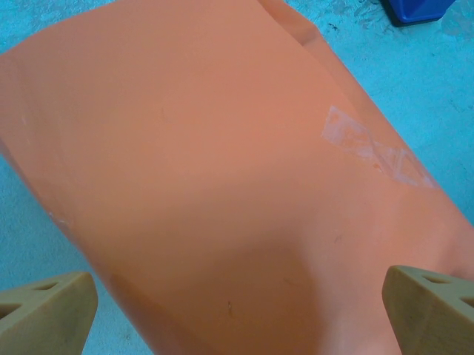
Gripper aimed at the paper seen at (222, 163), within 10 mm? Write 1 for yes and 0 for no. 0
At what distance from the camera does the paper seen at (222, 163) appear? No need to be exact. Roughly 123 mm
